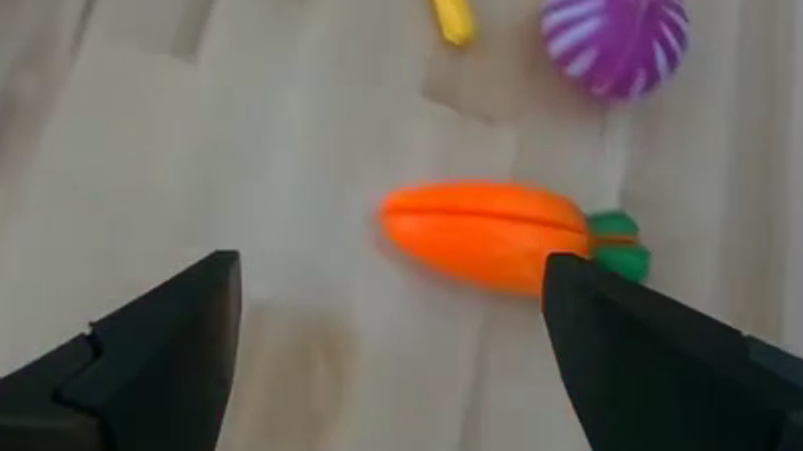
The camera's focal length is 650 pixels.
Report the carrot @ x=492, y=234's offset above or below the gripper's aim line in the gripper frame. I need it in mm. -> You'd move 39 mm down.
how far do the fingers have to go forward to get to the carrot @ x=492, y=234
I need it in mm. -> Looks like 98 mm.
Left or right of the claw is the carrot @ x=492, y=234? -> For the carrot @ x=492, y=234, it's right.
